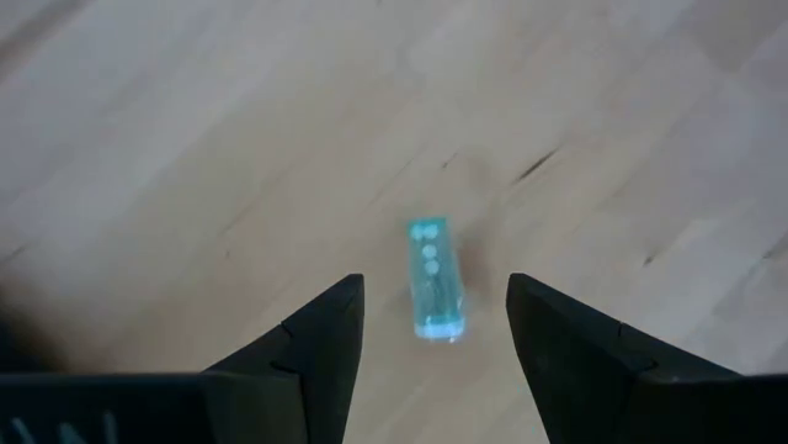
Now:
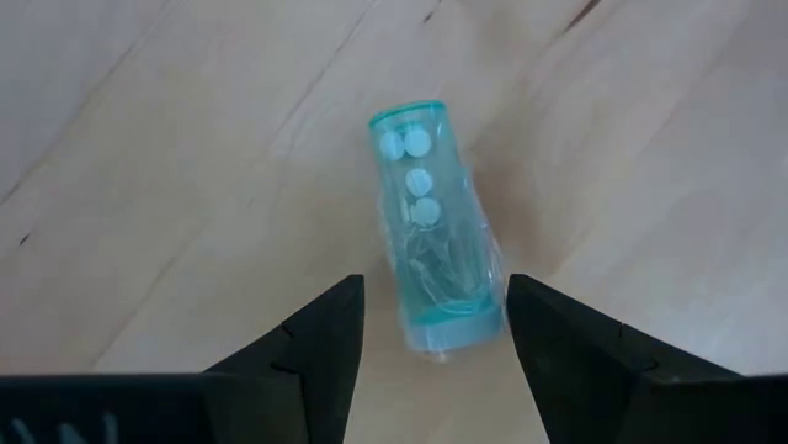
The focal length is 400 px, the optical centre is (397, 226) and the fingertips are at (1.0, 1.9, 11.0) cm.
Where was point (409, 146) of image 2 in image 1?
[426, 233]
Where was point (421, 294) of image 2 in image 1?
[426, 310]
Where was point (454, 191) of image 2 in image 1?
[447, 259]
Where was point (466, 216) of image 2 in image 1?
[452, 272]
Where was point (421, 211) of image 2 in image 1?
[429, 267]
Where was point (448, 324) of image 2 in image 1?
[439, 326]
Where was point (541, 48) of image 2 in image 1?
[505, 186]
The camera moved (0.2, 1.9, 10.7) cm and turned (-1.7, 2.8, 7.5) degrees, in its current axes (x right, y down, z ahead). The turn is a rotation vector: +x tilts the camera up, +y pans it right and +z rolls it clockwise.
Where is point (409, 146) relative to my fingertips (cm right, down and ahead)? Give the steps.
Same point in image 1: (426, 233)
Lens distortion: small
With the camera's turn undone = (426, 233) rotated by (1.7, -2.8, -7.5) degrees = (406, 219)
Disparity in y = 219 - 146 = 73 px
Pixels from centre = 219 - 226 = -7 px
Depth = (focal length * move down - pixels from centre * move ahead) / disparity = (400 * 1.9 - (-7) * 10.7) / 73 = (760 - (-74.9)) / 73 = 834.9 / 73 = 11.4 cm
Right of the camera = (x - centre x) * depth / focal length = (409 - 397) * 11.4 / 400 = 0.3 cm
Down from the camera = (y - centre y) * depth / focal length = (146 - 226) * 11.4 / 400 = -2.3 cm
From the fingertips = (right, down, depth) - fingertips = (0.3, -2.3, 11.4) - (1.0, 1.9, 11.0) = (-0.7, -4.2, 0.4) cm
Between the fingers? no
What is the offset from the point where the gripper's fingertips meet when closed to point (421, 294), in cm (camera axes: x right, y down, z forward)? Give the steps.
Same point in image 1: (426, 310)
Lens distortion: small
With the camera's turn undone = (426, 310) rotated by (1.7, -2.8, -7.5) degrees = (416, 294)
Disparity in x = 416 - 421 = -5 px, too small to triangulate
Depth: about 11.1 cm
Right of the camera = (x - centre x) * depth / focal length = (421 - 397) * 11.1 / 400 = 0.7 cm
Down from the camera = (y - centre y) * depth / focal length = (294 - 226) * 11.1 / 400 = 1.9 cm
From the fingertips = (right, down, depth) - fingertips = (0.7, 1.9, 11.1) - (1.0, 1.9, 11.0) = (-0.3, 0.0, 0.1) cm
Between the fingers? yes
